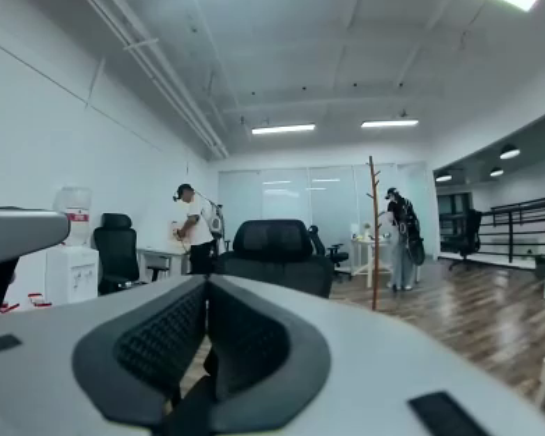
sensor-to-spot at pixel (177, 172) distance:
3.1 meters.
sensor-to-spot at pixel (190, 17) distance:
1.7 meters.
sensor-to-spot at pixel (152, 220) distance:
2.4 meters.
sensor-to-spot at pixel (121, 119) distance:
1.7 meters.
